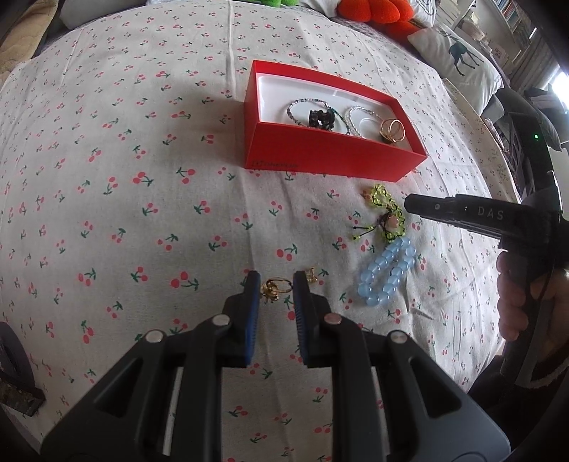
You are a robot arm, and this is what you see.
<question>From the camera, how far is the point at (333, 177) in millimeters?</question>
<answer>204 mm</answer>
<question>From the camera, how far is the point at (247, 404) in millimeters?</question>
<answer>108 mm</answer>
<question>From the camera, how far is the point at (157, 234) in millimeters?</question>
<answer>137 mm</answer>
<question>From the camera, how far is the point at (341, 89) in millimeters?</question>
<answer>198 mm</answer>
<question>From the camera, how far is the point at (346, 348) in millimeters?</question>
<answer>61 mm</answer>
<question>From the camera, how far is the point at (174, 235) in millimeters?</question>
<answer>141 mm</answer>
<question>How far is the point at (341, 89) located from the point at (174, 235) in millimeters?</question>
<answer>218 mm</answer>
